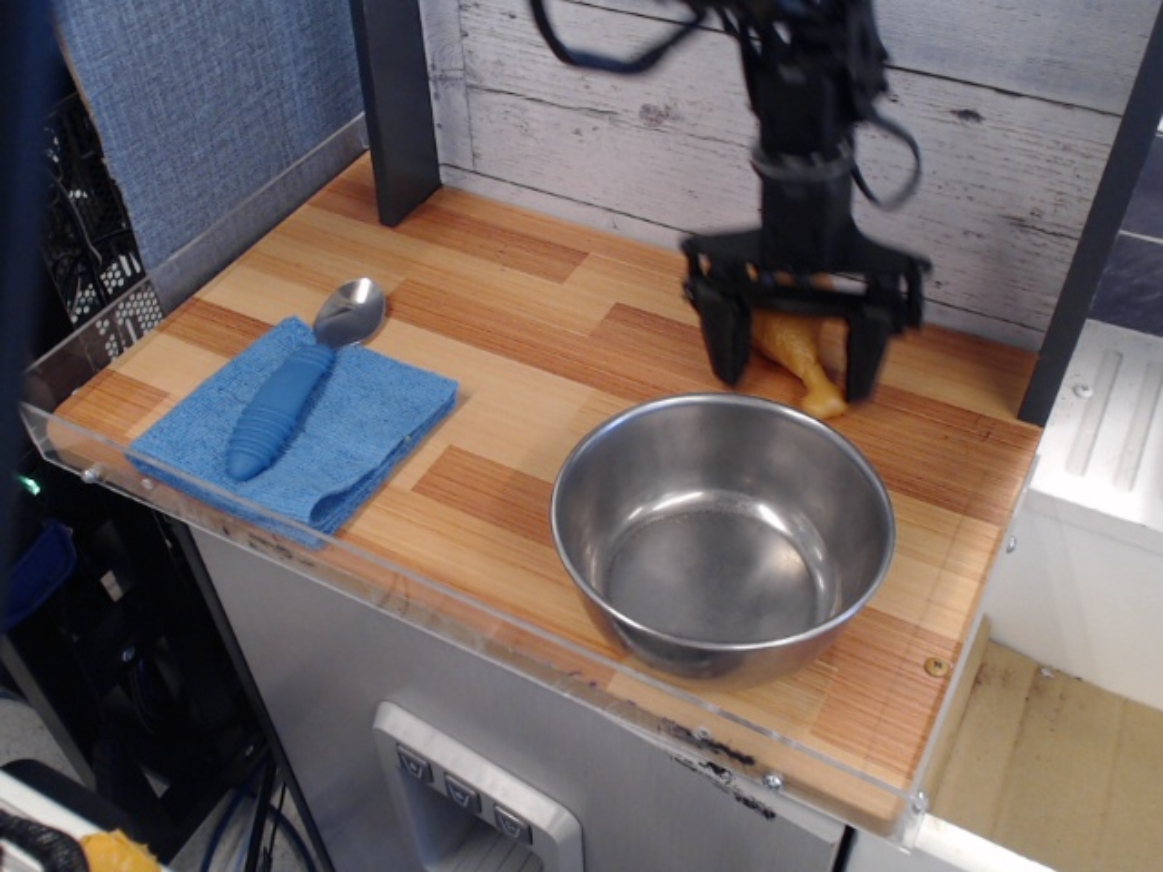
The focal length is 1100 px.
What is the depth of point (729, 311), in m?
0.467
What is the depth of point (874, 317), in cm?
44.2
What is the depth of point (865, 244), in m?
0.452
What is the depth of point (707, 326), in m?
0.476
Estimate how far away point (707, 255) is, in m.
0.461
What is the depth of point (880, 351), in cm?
45.2
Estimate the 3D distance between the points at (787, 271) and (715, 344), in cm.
5.2
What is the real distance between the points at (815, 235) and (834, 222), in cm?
1.0
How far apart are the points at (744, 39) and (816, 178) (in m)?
0.057
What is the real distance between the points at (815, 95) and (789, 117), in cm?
1.3
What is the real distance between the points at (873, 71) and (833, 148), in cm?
3.0
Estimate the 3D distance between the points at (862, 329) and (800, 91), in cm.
10.2
